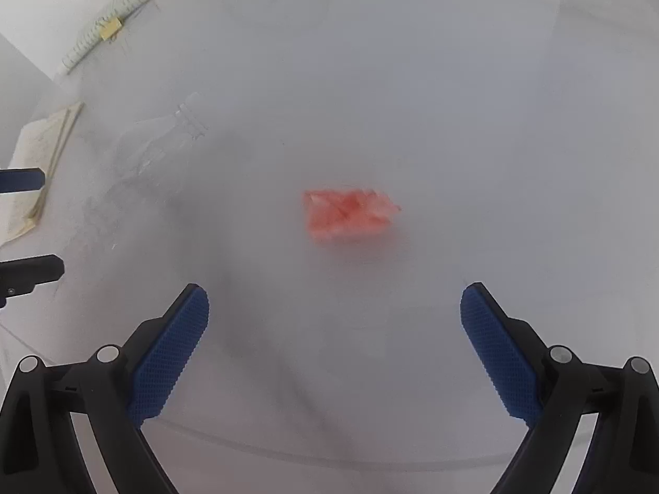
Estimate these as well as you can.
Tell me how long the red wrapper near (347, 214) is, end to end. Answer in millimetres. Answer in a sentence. The estimated length of the red wrapper near (347, 214) is 53 millimetres.
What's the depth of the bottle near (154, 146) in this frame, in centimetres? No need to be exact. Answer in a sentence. The bottle near (154, 146) lies at roughly 28 centimetres from the camera.
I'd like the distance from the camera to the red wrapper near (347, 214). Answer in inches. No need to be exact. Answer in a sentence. The red wrapper near (347, 214) appears at a camera distance of 7 inches.
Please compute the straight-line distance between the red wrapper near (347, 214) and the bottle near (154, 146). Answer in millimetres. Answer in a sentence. Measured in 3D, the distance from the red wrapper near (347, 214) to the bottle near (154, 146) is 214 millimetres.
